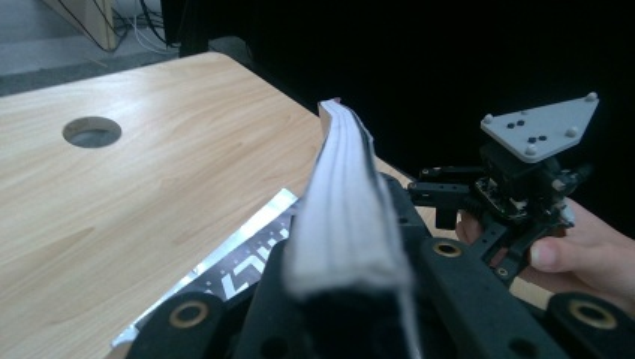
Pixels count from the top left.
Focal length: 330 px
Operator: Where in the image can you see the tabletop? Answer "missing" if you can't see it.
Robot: (149, 195)
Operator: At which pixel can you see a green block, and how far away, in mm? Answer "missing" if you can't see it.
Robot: missing
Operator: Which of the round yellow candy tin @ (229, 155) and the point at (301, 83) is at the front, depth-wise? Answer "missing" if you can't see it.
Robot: missing
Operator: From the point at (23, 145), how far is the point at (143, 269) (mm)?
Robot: 169 millimeters
